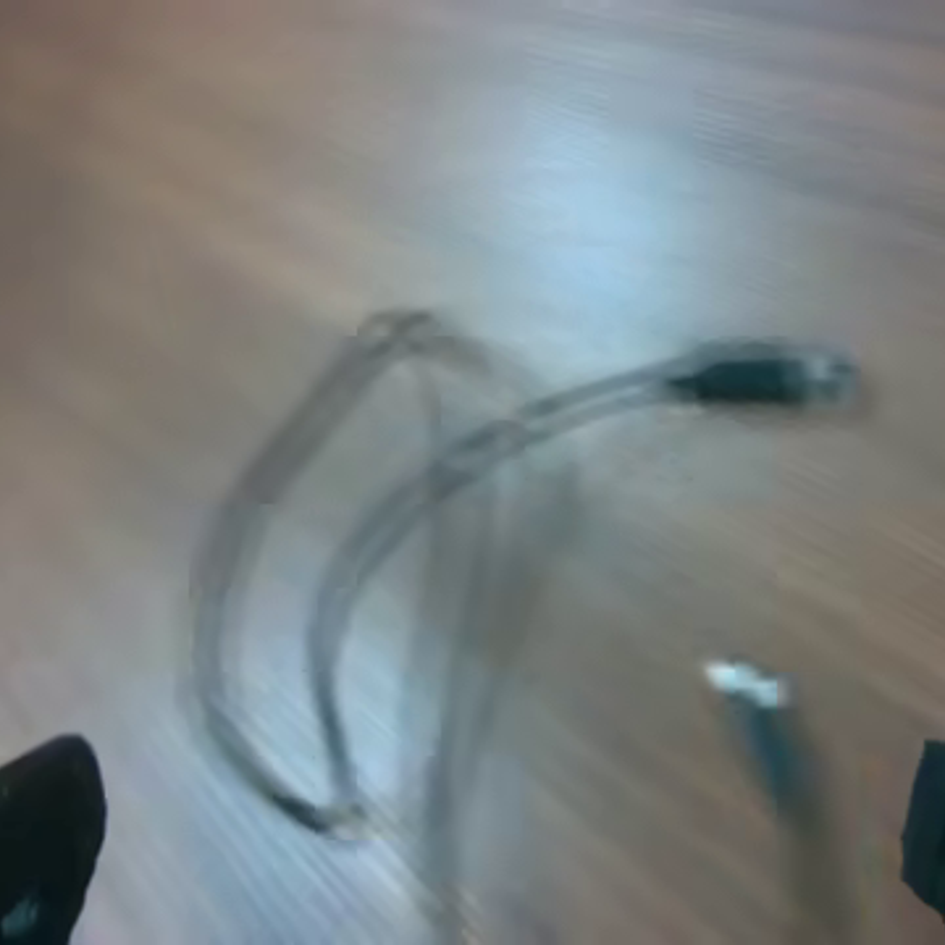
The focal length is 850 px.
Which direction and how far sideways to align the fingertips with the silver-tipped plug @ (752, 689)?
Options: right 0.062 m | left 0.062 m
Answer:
right 0.062 m
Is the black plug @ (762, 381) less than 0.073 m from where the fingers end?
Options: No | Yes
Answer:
No
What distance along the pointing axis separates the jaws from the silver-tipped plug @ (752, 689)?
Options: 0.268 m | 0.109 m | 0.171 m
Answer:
0.109 m
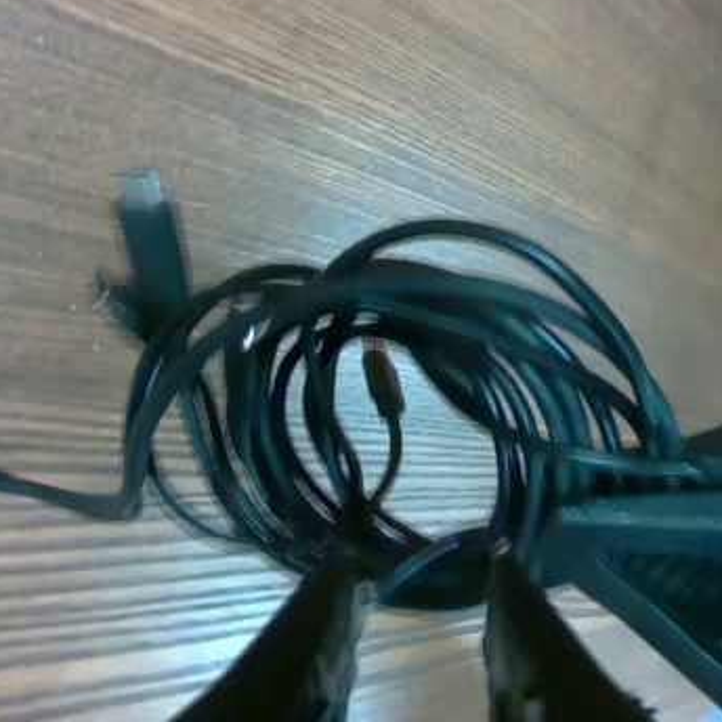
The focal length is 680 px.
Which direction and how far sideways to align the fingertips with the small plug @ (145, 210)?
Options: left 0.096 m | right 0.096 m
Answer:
left 0.096 m
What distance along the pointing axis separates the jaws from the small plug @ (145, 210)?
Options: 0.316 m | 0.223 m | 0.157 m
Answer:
0.157 m
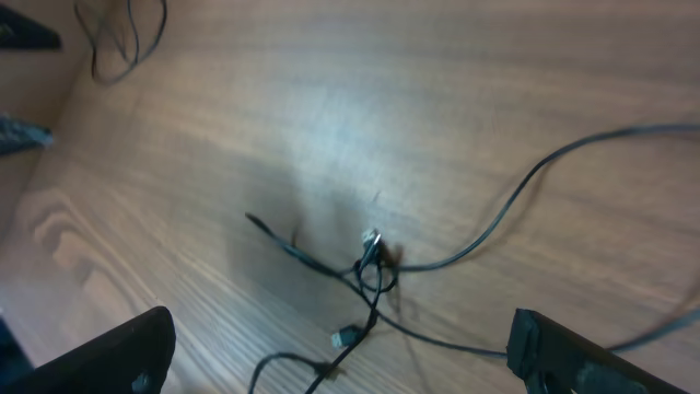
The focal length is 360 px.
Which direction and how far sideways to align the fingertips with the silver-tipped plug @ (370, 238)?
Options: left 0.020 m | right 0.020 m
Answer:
right 0.020 m
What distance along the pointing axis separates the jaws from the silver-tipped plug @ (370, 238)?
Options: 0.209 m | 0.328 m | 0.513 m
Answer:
0.209 m
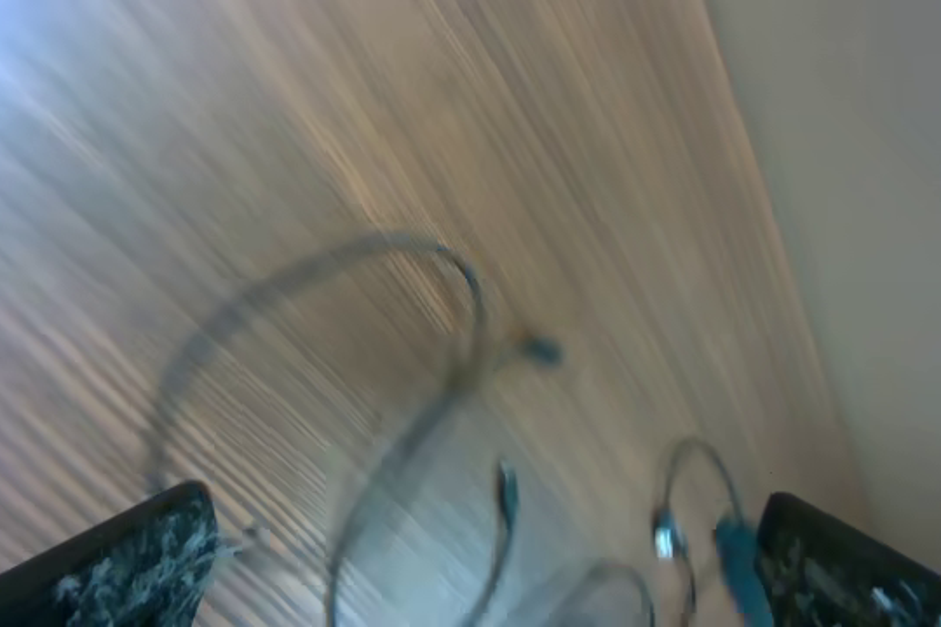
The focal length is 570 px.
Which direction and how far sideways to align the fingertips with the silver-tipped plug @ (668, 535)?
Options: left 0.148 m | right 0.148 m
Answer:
right 0.148 m
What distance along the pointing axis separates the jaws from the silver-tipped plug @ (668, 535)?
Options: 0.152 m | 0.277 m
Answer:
0.277 m
